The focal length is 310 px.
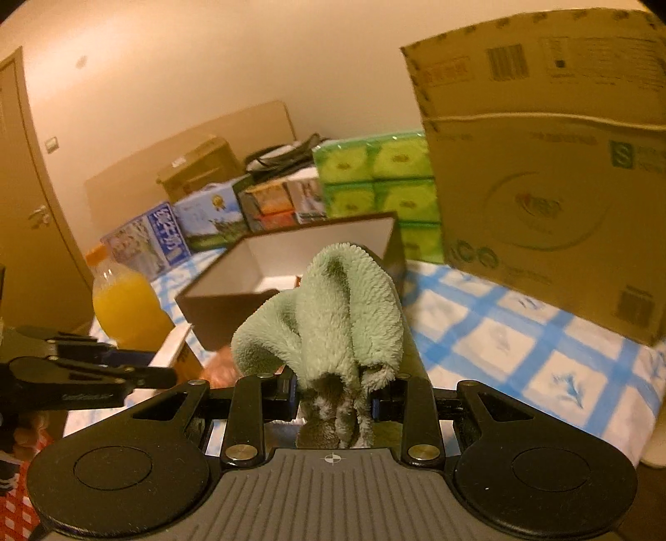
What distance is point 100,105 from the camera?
1.188 metres

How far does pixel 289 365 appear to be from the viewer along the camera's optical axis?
0.387 feet

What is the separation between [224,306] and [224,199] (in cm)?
59.4

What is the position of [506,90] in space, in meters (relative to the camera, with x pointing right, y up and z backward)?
(0.211, 0.239, -0.277)

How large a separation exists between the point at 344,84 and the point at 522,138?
4.057ft

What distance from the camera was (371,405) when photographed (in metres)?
0.098

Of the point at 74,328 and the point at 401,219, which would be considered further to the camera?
the point at 74,328

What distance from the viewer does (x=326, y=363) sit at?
10.2 cm

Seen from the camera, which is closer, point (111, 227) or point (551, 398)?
point (551, 398)

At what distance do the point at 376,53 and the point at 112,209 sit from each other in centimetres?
157.3

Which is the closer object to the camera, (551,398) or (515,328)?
(551,398)

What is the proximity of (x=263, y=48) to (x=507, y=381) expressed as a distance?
2179 millimetres

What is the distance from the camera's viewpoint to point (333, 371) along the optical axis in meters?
0.101

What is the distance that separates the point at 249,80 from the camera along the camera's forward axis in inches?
63.03

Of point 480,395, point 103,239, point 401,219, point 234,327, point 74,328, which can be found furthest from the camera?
point 74,328

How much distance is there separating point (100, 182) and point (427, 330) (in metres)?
1.831

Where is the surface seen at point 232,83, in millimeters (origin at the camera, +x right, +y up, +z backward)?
(-617, 1264, -1552)

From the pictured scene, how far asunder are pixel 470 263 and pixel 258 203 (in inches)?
24.70

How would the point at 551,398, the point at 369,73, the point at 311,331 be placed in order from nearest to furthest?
the point at 311,331, the point at 551,398, the point at 369,73

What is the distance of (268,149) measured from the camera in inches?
68.03

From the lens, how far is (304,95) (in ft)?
5.024

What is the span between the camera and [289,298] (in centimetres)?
13.8

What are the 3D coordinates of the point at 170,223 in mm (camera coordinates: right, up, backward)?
(-559, 224, -958)
